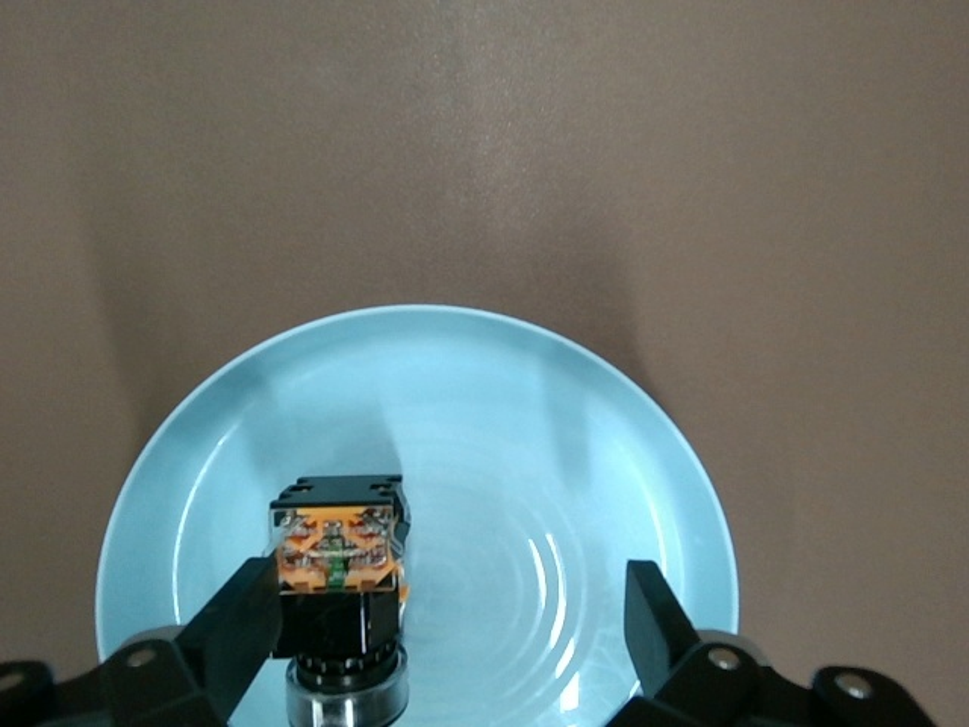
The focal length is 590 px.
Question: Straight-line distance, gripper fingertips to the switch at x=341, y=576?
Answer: Distance from the claw tips to the switch at x=341, y=576 is estimated at 1.2in.

